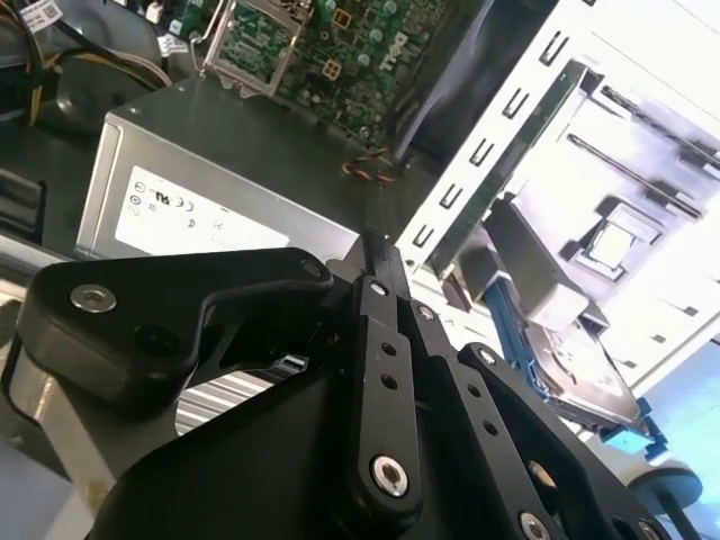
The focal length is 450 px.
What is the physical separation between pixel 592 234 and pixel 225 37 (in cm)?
32.8

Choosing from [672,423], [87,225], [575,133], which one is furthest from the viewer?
[672,423]

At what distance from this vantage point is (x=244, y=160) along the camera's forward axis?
0.220 metres

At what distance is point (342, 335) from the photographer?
0.344 ft

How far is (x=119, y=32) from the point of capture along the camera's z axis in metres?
0.310

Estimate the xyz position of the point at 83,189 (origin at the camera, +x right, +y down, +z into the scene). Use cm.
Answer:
(-18.5, -5.4, 29.6)

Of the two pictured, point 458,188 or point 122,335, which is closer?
point 122,335

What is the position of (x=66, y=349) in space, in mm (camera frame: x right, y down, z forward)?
(-43, 12, 64)

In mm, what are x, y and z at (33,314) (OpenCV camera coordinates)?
(-48, 7, 65)

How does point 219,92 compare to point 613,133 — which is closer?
point 219,92

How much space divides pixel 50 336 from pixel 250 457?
1.34 inches

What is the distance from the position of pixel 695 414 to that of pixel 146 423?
2.147 m

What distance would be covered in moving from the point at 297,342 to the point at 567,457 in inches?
2.54

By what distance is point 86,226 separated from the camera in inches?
8.64

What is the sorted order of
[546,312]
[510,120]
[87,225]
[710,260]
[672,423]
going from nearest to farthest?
[510,120] < [87,225] < [546,312] < [710,260] < [672,423]

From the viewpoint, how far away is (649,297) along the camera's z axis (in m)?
0.426

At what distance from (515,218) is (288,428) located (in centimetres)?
30.6

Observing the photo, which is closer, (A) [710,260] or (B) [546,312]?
(B) [546,312]

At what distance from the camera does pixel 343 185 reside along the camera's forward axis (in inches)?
10.38

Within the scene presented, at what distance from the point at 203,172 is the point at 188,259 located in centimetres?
12.6

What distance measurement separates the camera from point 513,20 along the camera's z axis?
173 mm

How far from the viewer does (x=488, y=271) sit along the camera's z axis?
1.222ft

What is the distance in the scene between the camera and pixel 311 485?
63mm
